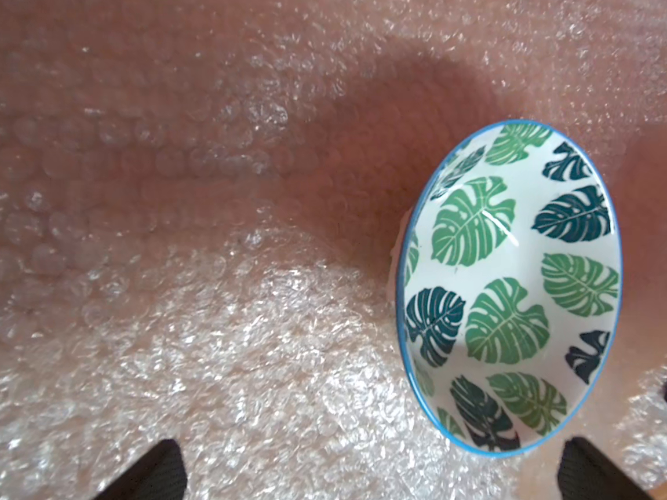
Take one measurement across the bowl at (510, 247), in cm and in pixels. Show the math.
True size ≈ 12.1 cm
Opposite edges: (508, 120), (508, 455)
Apparent size = 455 − 120 = 335 px
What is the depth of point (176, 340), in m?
0.146
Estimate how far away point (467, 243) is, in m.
0.195
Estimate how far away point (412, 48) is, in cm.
18.6
